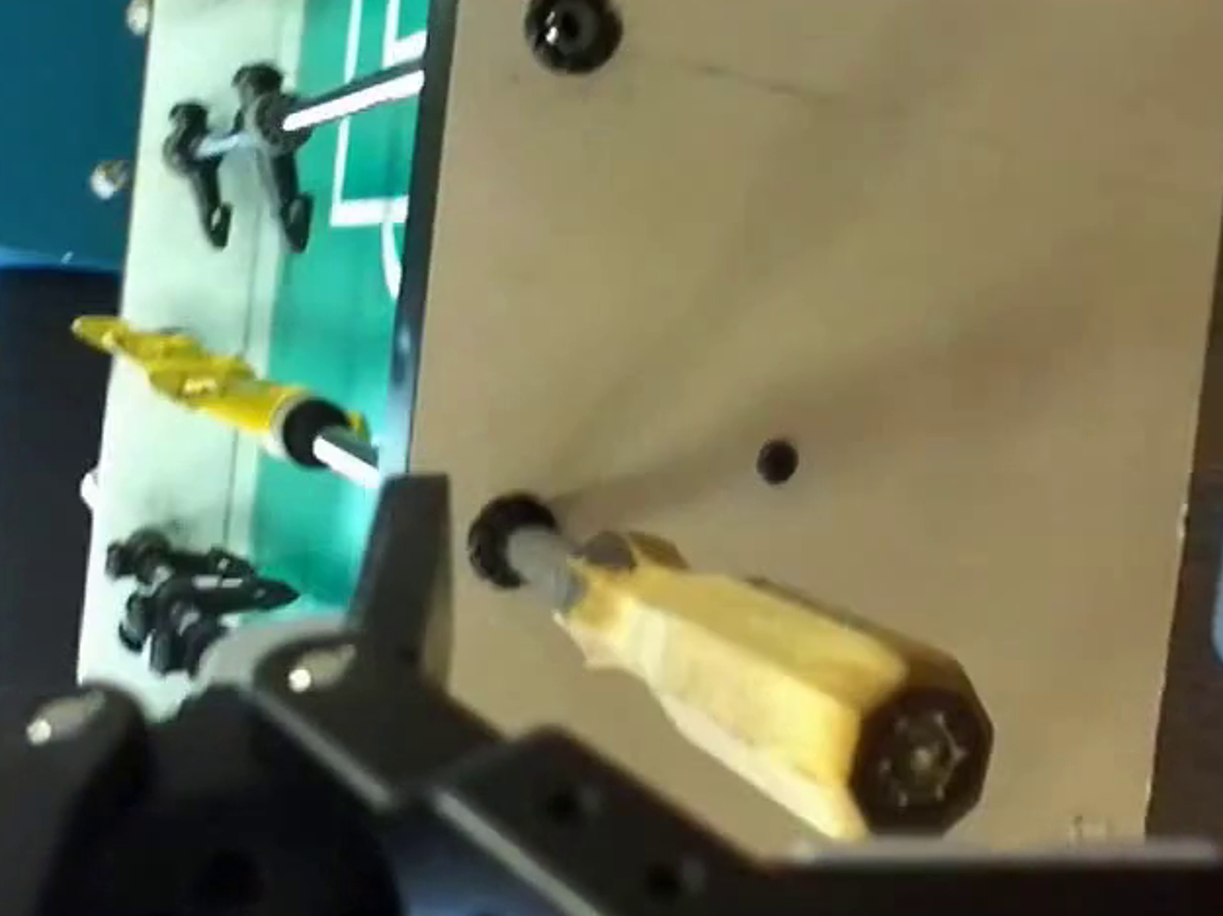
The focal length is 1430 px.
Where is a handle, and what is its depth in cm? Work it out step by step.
Position in the image: (766, 676)
Endpoints: (693, 745), (760, 578)
Apparent size = sqrt((760 - 693)^2 + (745 - 578)^2) = 180 px
Physical size: about 3.5 cm
Depth = focal length * physical size / apparent size = 1430 * 3.5 / 180 = 27.8 cm
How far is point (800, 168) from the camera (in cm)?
44.4
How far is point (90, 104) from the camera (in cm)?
182.9
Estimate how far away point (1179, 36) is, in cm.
51.3
